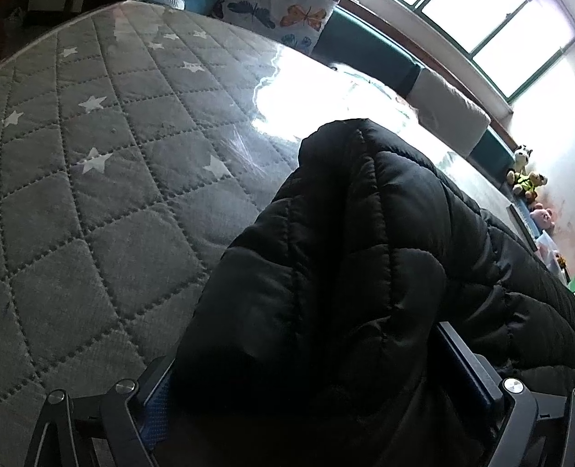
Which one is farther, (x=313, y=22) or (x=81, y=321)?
(x=313, y=22)

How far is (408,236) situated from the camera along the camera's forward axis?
0.10 metres

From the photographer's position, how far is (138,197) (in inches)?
5.66

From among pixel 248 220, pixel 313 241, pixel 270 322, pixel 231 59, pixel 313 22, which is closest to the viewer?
pixel 270 322

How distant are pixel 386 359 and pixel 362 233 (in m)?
0.05

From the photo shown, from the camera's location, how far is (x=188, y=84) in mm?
229

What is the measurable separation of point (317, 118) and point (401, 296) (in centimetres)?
26.5

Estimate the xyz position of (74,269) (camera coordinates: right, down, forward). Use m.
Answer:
(-0.101, 0.015, 0.105)

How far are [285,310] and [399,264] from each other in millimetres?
42

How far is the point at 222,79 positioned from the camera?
259 mm

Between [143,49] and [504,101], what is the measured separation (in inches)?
119.90

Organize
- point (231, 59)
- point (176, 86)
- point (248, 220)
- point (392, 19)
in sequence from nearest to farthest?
1. point (248, 220)
2. point (176, 86)
3. point (231, 59)
4. point (392, 19)

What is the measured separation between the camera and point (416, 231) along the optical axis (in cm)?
9.6

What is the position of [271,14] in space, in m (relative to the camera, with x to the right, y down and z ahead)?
(-0.117, -1.119, 1.130)

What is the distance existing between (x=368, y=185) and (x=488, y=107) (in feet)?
9.51

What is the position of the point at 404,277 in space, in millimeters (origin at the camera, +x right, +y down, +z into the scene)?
(38, 14, 87)

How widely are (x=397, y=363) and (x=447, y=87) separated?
183.9cm

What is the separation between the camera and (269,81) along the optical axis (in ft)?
1.00

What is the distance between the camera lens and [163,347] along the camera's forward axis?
10.8 cm

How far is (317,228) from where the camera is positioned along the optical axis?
11.4 centimetres

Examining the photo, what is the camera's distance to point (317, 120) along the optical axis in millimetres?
298

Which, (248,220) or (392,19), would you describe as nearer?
(248,220)

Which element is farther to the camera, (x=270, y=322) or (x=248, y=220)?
(x=248, y=220)
